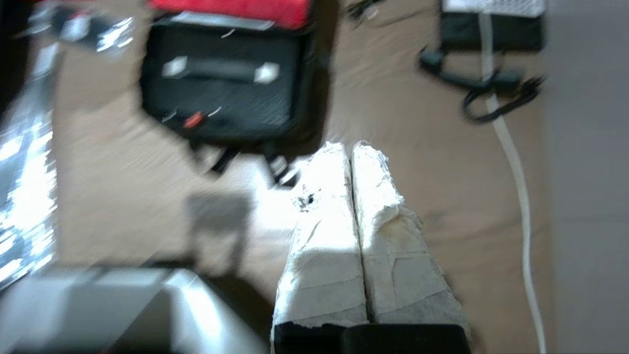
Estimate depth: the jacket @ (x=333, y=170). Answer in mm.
I can't tell, because I don't see any jacket.
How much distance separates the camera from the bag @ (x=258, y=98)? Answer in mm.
635 millimetres
